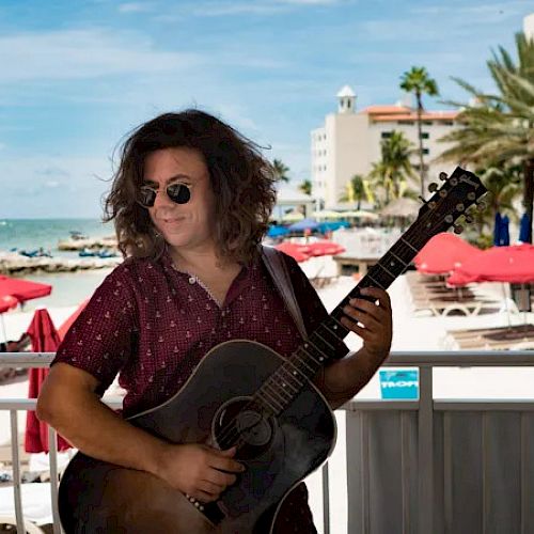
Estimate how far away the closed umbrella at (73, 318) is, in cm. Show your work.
Endpoints: (88, 299), (59, 339)
Actual span ≈ 41.2 cm
Span in the image = √((88 − 59)² + (339 − 299)²) = 49 px
Focal length ≈ 880 px
Depth = focal length × actual span ÷ span in the image = 880 × 41.2 ÷ 49 = 739.9 cm
